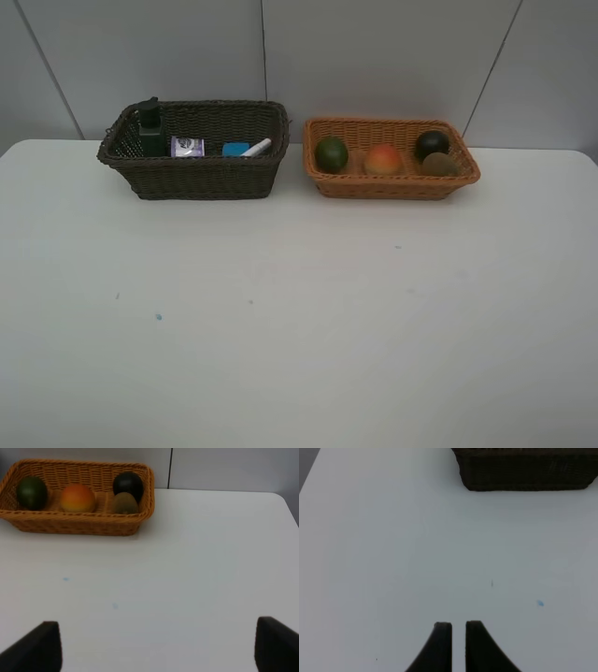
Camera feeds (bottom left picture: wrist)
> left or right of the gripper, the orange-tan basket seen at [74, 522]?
Left.
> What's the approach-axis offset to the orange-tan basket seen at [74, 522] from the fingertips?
Around 35.3 cm.
